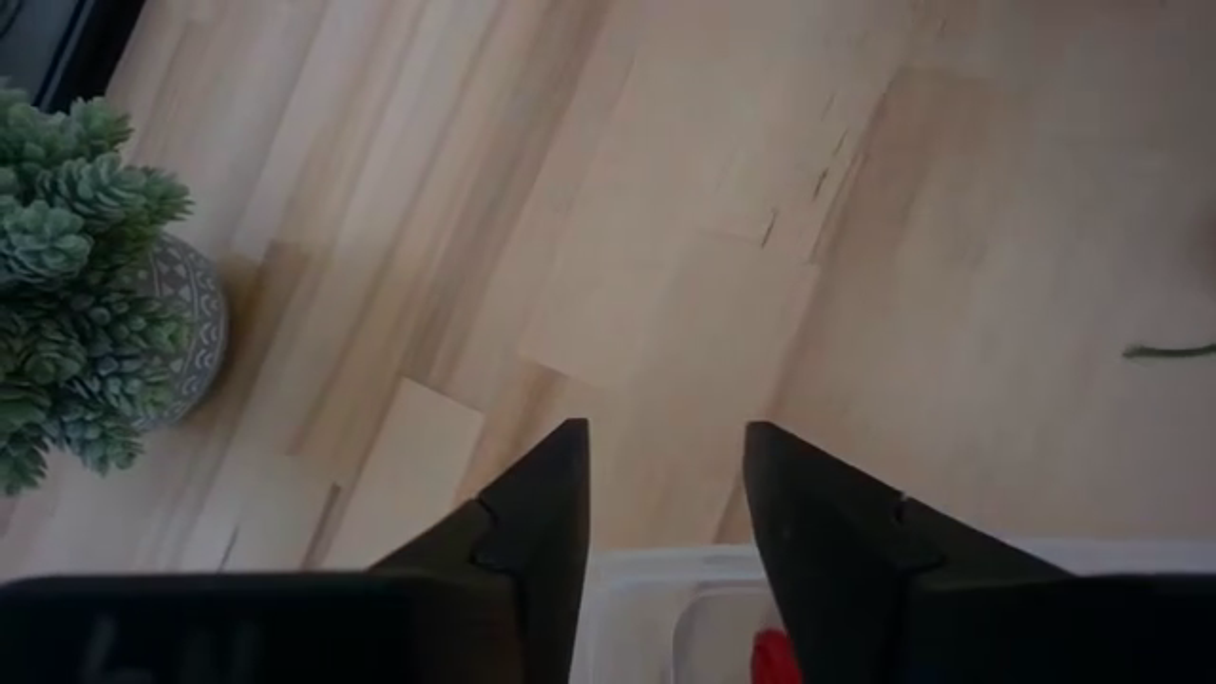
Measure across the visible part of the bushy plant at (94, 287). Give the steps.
Real span ≈ 12.6 cm
Endpoints: (94, 470), (95, 101)
Apparent span = √((95 − 94)² + (470 − 101)²) = 369 px
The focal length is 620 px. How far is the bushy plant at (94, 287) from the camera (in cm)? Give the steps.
Depth = focal length × real span ÷ apparent span = 620 × 12.6 ÷ 369 = 21.2 cm
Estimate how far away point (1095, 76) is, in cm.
18.7
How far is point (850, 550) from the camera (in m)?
0.067
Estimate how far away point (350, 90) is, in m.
0.280
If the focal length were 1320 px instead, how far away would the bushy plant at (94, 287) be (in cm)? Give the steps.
Depth = focal length × real span ÷ apparent span = 1320 × 12.6 ÷ 369 = 45.1 cm
